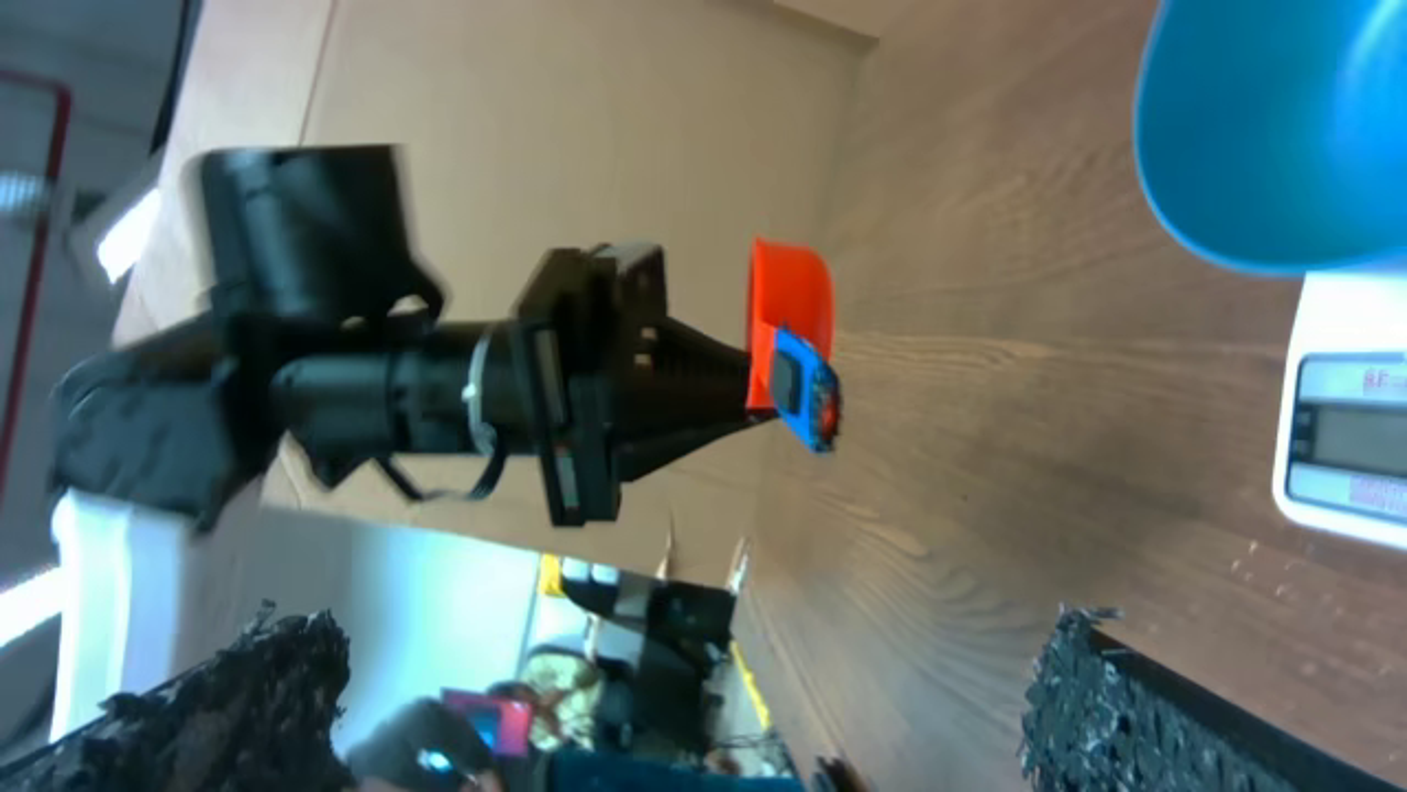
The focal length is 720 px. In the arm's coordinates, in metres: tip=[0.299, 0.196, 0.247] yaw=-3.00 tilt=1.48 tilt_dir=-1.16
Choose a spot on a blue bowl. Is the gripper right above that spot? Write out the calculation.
Blue bowl: at (1271, 84)
Spot straight below the gripper: right of the image
Error right in the image: about 0.071 m (as if seen from straight overhead; perspective puts the point's pixel left of the landing spot)
Error up in the image: about 0.218 m
Image right, in the arm's axes = (cos(yaw), sin(yaw)) = (cos(-3.00), sin(-3.00)) = (-0.990, -0.141)
Image up, in the arm's axes = (-sin(yaw), cos(yaw)) = (0.141, -0.990)
Move = error right * image right + error up * image up = 0.071 * (-0.990, -0.141) + 0.218 * (0.141, -0.990) = (-0.040, -0.226) m
Target = tip + move = (0.299, 0.196) + (-0.040, -0.226) = (0.259, -0.030) m
Length of the move = sqrt((-0.040)^2 + (-0.226)^2) = 0.230 m
Lined up (within 0.02 m)? 0.230 >= 0.02, so no
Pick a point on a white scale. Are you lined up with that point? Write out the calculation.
White scale: at (1342, 441)
Spot straight below the gripper: right of the image
Error right in the image: about -0.012 m
Error up in the image: about 0.130 m
Image right, in the arm's axes = (cos(yaw), sin(yaw)) = (cos(-3.00), sin(-3.00)) = (-0.990, -0.141)
Image up, in the arm's axes = (-sin(yaw), cos(yaw)) = (0.141, -0.990)
Move = error right * image right + error up * image up = -0.012 * (-0.990, -0.141) + 0.130 * (0.141, -0.990) = (0.030, -0.127) m
Target = tip + move = (0.299, 0.196) + (0.030, -0.127) = (0.329, 0.069) m
Length of the move = sqrt(0.030^2 + (-0.127)^2) = 0.130 m
Lined up (within 0.02 m)? 0.130 >= 0.02, so no
